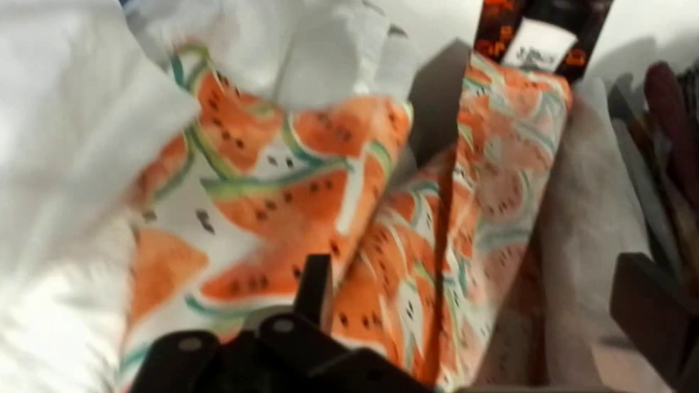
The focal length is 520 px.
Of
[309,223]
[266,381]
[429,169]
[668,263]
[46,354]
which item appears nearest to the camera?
[266,381]

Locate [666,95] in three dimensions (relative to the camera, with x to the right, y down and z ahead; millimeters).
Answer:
(311, -100, 503)

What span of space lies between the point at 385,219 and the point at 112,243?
192mm

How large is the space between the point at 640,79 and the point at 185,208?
0.583 metres

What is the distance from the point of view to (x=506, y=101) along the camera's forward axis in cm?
57.1

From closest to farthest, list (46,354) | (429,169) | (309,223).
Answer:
(46,354) → (309,223) → (429,169)

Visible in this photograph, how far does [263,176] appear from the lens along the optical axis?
10.93 inches

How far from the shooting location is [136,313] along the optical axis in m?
0.203

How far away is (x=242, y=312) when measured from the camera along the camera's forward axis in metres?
0.209

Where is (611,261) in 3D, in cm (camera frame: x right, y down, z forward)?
(21.7, 5.4, 42.4)

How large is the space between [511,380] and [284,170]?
1.181 ft

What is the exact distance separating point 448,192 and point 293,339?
0.381 metres

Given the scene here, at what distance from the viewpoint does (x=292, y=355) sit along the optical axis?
0.105 m

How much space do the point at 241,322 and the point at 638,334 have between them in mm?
138

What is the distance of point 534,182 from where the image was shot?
50.8cm

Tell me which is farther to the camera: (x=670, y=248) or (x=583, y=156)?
(x=583, y=156)

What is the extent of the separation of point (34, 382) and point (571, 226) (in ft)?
1.401

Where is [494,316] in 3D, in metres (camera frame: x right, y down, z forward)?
(0.117, 0.097, 0.414)

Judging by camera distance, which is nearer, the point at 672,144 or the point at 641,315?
the point at 641,315

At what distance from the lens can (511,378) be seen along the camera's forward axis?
511mm

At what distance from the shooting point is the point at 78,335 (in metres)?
0.197

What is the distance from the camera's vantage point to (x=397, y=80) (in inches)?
21.57
